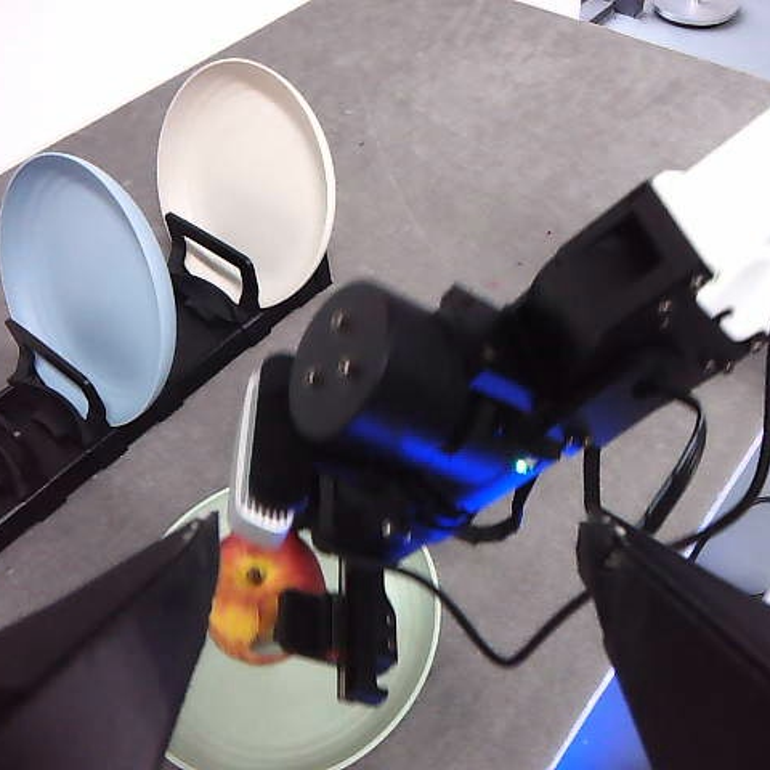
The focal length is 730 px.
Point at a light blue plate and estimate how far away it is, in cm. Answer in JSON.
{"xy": [85, 286], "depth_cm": 56.1}
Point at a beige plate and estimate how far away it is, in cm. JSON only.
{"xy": [249, 158], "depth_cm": 62.4}
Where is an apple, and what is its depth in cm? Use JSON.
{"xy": [249, 597], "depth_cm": 30.6}
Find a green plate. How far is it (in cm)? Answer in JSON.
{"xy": [278, 716], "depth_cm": 43.9}
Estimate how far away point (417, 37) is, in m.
0.943
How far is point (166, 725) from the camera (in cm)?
10.8
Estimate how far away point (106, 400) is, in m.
0.554
